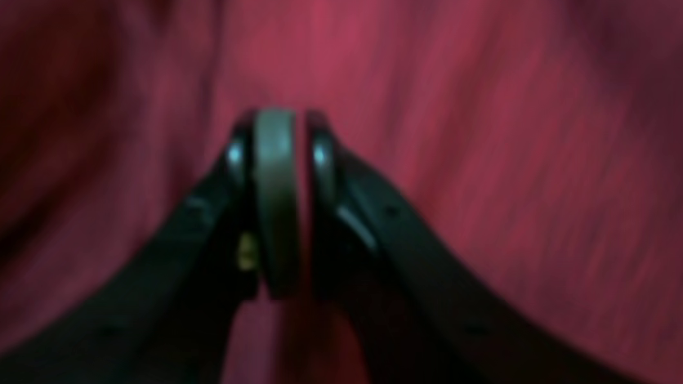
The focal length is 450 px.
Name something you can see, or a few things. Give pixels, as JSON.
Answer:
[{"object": "t-shirt", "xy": [467, 46]}]

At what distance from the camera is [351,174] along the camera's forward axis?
0.307 feet

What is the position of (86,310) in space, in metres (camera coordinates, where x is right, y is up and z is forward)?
(-0.035, -0.016, 0.058)

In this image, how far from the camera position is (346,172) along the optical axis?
0.094 metres

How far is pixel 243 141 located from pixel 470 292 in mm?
58

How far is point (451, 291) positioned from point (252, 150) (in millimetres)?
53

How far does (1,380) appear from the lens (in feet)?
0.151

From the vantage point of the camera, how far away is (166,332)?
6.0 cm

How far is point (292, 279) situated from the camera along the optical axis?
99 mm

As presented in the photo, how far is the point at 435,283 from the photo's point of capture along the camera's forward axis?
0.067 meters

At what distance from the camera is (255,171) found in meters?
0.094

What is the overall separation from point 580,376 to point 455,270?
0.021 m

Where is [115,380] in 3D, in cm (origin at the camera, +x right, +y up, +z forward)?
(-2.5, -2.1, 4.8)

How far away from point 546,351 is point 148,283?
0.053 metres

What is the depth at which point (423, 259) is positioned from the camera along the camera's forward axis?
7.2cm
